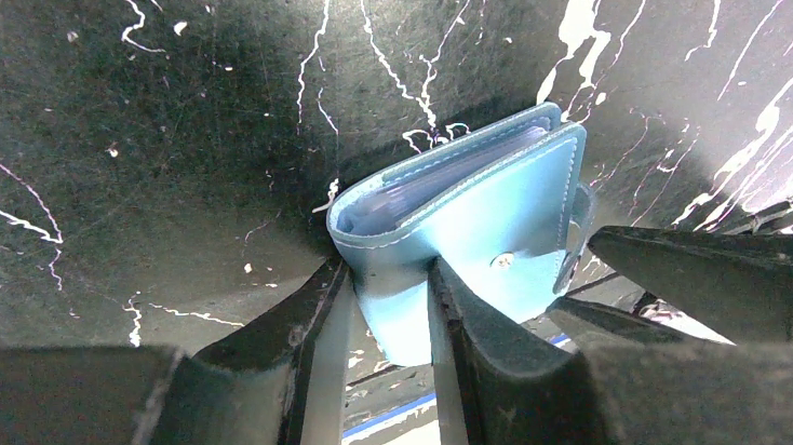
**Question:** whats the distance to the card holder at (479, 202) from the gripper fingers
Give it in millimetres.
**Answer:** 38mm.

